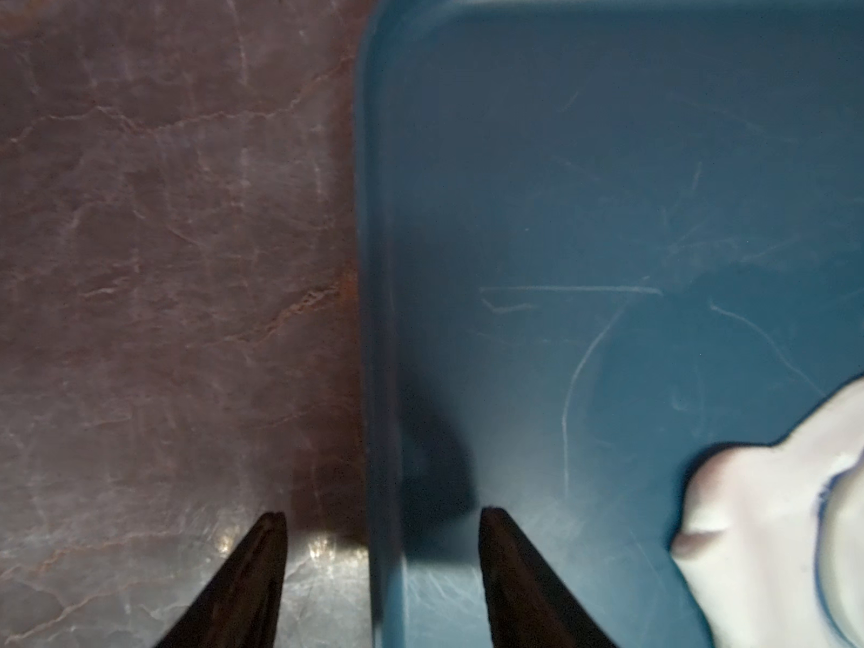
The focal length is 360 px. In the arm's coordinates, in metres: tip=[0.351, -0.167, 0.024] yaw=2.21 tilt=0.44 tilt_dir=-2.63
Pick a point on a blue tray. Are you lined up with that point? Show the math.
Blue tray: pixel (633, 176)
Going straight down, the gripper lands at: (381, 509)
Gap right in the image ≈ 0.069 m
Gap up in the image ≈ 0.088 m
Image right, in the arm's axes = (cos(yaw), sin(yaw)) = (cos(2.21), sin(2.21)) = (-0.597, 0.803)
Image up, in the arm's axes = (-sin(yaw), cos(yaw)) = (-0.803, -0.597)
Move = gap right * image right + gap up * image up = 0.069 * (-0.597, 0.803) + 0.088 * (-0.803, -0.597) = (-0.112, 0.003) m
Target = tip + move = (0.351, -0.167) + (-0.112, 0.003) = (0.239, -0.164) m
Distance to move = sqrt((-0.112)^2 + 0.003^2) = 0.112 m
Lined up (within 0.02 m)? 0.112 >= 0.02, so no
